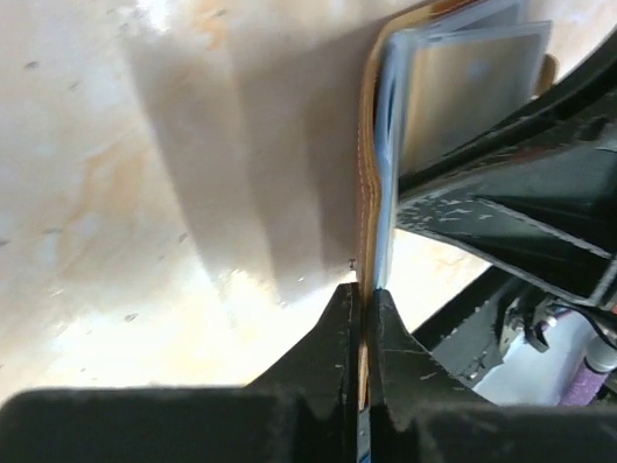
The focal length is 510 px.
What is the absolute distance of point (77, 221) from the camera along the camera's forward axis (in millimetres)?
130

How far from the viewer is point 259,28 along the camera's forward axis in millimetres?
134

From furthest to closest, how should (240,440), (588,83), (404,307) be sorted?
(404,307) → (588,83) → (240,440)

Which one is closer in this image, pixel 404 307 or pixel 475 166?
pixel 475 166

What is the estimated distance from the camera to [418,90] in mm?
177

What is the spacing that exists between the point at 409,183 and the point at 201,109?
8.2 cm

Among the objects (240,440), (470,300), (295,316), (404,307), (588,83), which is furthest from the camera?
(470,300)

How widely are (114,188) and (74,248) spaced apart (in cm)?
1.9

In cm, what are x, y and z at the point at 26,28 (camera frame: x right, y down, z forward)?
(-5.4, -3.9, 10.3)

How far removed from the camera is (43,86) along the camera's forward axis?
11.0 cm

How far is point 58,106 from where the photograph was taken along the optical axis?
11.4 centimetres

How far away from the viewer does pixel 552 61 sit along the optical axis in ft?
0.747

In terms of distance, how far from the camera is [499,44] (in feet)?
0.625

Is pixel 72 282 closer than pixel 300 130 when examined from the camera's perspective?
Yes

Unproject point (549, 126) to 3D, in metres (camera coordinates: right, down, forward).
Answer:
(0.081, -0.035, 0.160)

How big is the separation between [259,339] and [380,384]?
0.424ft

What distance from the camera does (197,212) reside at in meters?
0.152

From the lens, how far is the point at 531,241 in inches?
6.81

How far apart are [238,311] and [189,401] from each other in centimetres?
15.4

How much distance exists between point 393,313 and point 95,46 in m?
0.088

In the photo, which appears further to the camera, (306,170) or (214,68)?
(306,170)

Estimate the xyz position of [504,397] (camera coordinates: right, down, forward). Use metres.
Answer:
(0.212, 0.180, 0.524)

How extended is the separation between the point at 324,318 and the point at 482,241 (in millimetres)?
91
